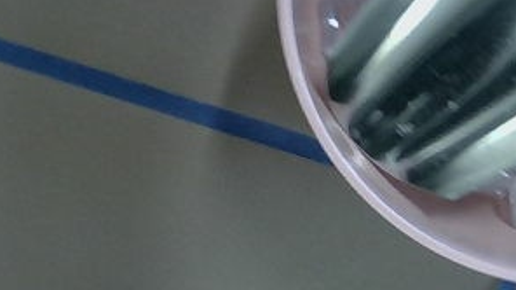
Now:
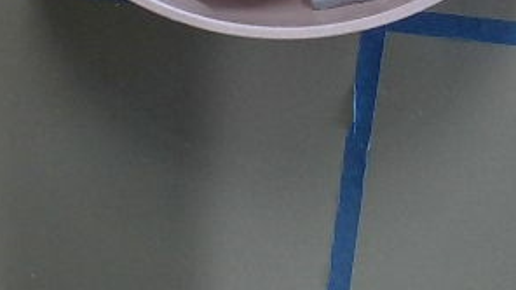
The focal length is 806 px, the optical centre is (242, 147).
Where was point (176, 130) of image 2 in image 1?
[326, 286]
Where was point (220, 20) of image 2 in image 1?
[457, 253]
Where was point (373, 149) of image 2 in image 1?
out of view
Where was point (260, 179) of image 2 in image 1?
out of view
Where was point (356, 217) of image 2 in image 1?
out of view
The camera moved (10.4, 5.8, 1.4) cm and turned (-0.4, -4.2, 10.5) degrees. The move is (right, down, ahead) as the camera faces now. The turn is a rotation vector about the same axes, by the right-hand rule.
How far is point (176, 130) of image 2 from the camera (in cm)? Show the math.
In image 1: (326, 286)
Lens distortion: small
With the camera's turn undone = (326, 286) rotated by (0.4, 4.2, -10.5) degrees = (410, 259)
Disparity in x = 410 - 176 = 234 px
Pixels from centre = 410 - 242 = 168 px
Depth = (focal length * move right - pixels from centre * move ahead) / disparity = (806 * 10.4 - 168 * 1.4) / 234 = (8382.4 - 235.2) / 234 = 8147.2 / 234 = 34.8 cm
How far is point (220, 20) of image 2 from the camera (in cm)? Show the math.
In image 1: (457, 253)
Lens distortion: small
With the camera's turn undone = (457, 253) rotated by (0.4, 4.2, -10.5) degrees = (537, 202)
Disparity in x = 537 - 220 = 317 px
Pixels from centre = 537 - 242 = 295 px
Depth = (focal length * move right - pixels from centre * move ahead) / disparity = (806 * 10.4 - 295 * 1.4) / 317 = (8382.4 - 413) / 317 = 7969.4 / 317 = 25.1 cm
